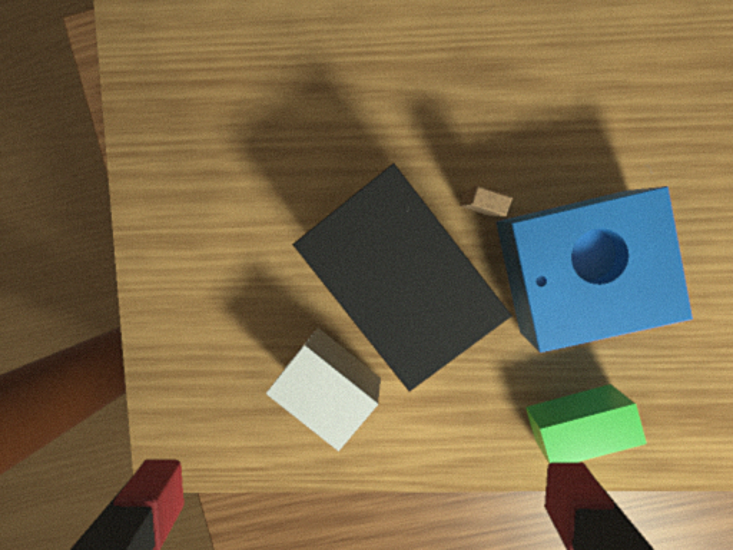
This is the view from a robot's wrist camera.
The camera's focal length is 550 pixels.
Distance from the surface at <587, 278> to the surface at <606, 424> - 0.082 metres
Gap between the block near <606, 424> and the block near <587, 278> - 0.044 metres
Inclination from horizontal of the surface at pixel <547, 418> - 89 deg
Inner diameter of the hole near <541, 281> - 0.006 metres
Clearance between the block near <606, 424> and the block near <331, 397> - 0.092 metres
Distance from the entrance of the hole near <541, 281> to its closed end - 0.004 metres
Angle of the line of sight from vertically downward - 7 deg
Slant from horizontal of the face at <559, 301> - 0 deg
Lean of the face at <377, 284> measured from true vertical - 90 deg
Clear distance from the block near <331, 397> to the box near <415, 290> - 0.020 metres
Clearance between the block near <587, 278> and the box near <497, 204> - 0.005 metres
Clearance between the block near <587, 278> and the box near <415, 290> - 0.012 metres
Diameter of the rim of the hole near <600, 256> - 0.029 metres
